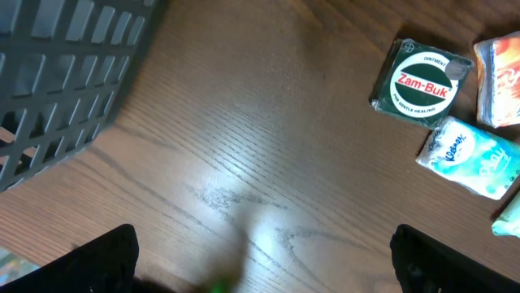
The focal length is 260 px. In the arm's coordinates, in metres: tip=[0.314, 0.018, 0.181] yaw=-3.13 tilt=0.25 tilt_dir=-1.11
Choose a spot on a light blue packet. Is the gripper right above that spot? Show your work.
Light blue packet: at (470, 155)
Spot straight below the gripper: (280, 136)
Error right in the picture ≈ 0.170 m
Error up in the picture ≈ -0.004 m
Picture right, in the arm's axes = (cos(yaw), sin(yaw)) = (cos(-3.13), sin(-3.13)) = (-1.000, -0.012)
Picture up, in the arm's axes = (-sin(yaw), cos(yaw)) = (0.012, -1.000)
Move = error right × picture right + error up × picture up = 0.170 × (-1.000, -0.012) + (-0.004) × (0.012, -1.000) = (-0.170, 0.002) m
New position = tip + move = (0.314, 0.018) + (-0.170, 0.002) = (0.144, 0.020) m
Length of the move = √((-0.170)² + 0.002²) = 0.170 m
Lined up (within 0.02 m)? 0.170 ≥ 0.02, so no
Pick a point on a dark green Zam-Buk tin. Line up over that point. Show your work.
Dark green Zam-Buk tin: at (425, 76)
Spot straight below the gripper: (280, 136)
Error right in the picture ≈ 0.124 m
Error up in the picture ≈ 0.064 m
Picture right, in the arm's axes = (cos(yaw), sin(yaw)) = (cos(-3.13), sin(-3.13)) = (-1.000, -0.012)
Picture up, in the arm's axes = (-sin(yaw), cos(yaw)) = (0.012, -1.000)
Move = error right × picture right + error up × picture up = 0.124 × (-1.000, -0.012) + 0.064 × (0.012, -1.000) = (-0.123, -0.065) m
New position = tip + move = (0.314, 0.018) + (-0.123, -0.065) = (0.191, -0.047) m
Length of the move = √((-0.123)² + (-0.065)²) = 0.139 m
Lined up before the move (within 0.02 m)? 0.139 ≥ 0.02, so no
